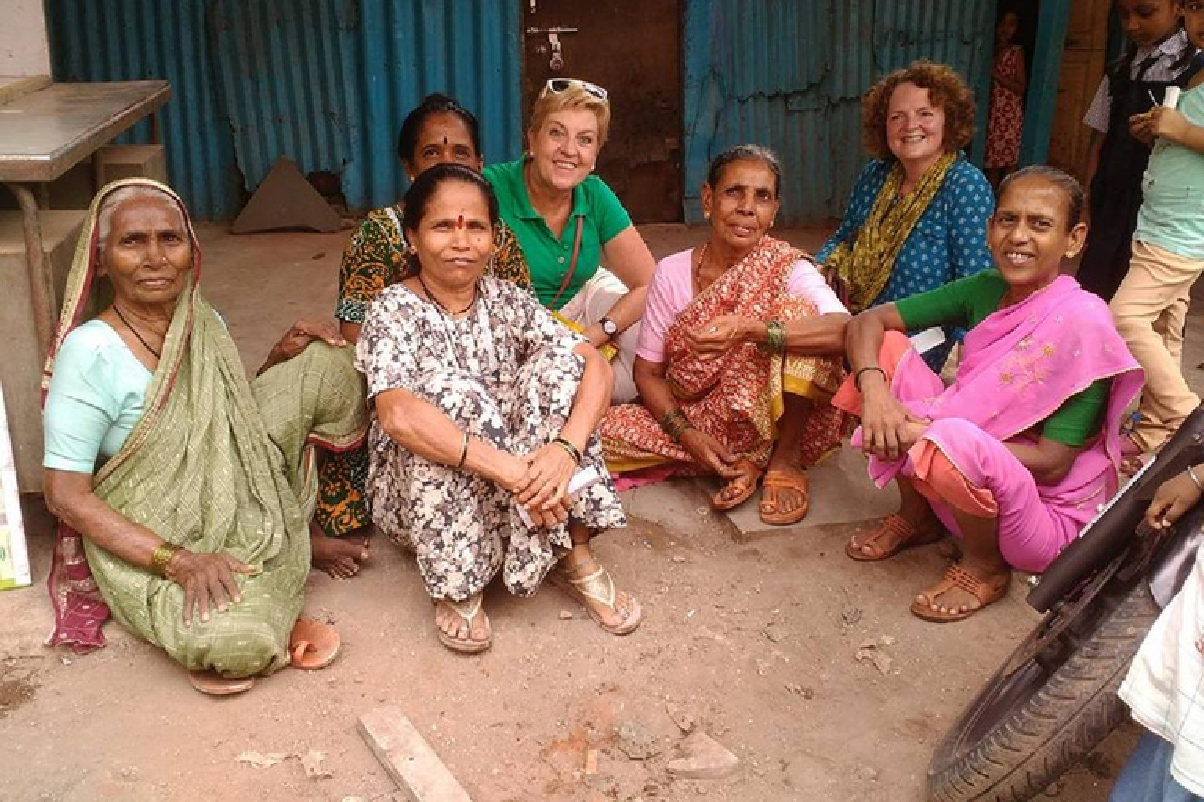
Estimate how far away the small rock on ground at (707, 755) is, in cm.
261.3
